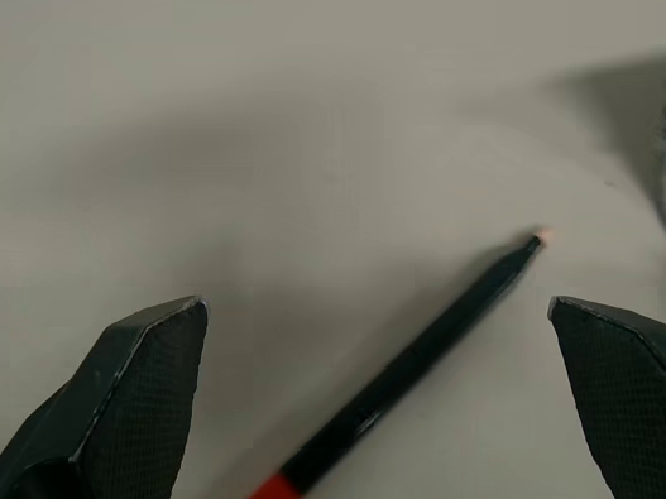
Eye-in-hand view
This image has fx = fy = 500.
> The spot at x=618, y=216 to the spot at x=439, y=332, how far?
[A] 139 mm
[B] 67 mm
B
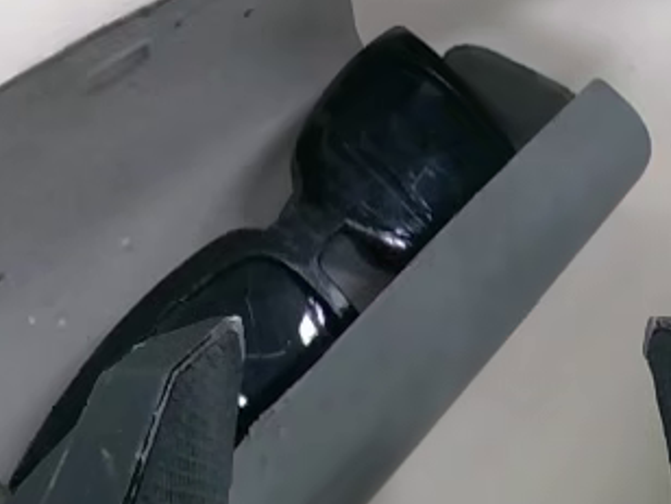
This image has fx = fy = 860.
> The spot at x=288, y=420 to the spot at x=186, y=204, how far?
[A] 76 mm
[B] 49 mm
A
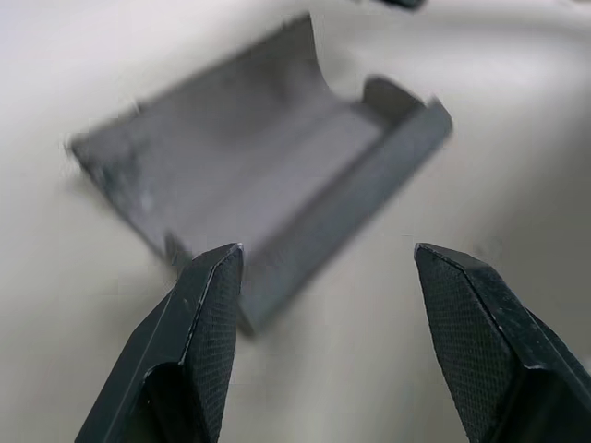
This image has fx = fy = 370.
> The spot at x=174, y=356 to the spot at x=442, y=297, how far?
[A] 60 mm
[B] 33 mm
A
